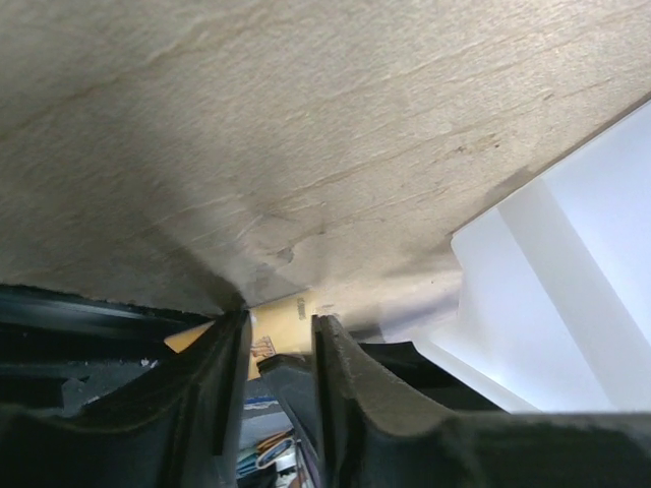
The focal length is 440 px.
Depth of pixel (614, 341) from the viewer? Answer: Roughly 11 centimeters from the viewpoint.
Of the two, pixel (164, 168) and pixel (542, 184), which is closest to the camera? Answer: Pixel (164, 168), by the look of it.
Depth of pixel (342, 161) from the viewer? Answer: Roughly 9 centimeters from the viewpoint.
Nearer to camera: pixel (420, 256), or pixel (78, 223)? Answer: The closer one is pixel (78, 223).
